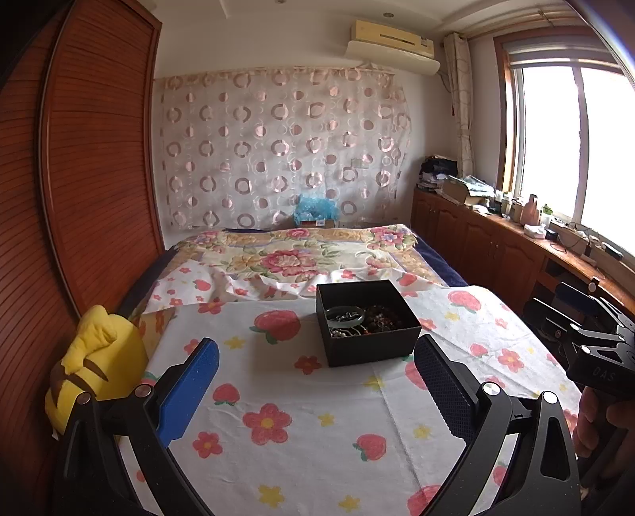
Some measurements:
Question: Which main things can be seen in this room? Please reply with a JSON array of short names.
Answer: ["bed", "black open box", "yellow plush toy", "curtain", "air conditioner", "window", "wooden cabinets", "blue plastic bag"]

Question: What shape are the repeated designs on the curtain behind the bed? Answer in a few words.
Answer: Rings and circles

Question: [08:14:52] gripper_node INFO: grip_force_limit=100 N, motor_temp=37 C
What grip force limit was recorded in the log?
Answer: The log recorded a grip force limit of 100 N.

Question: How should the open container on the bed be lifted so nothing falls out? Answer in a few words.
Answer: Keep it level and upright

Question: how about the floral quilt at (294,258), is it farther than 1 meter from the camera
Answer: yes

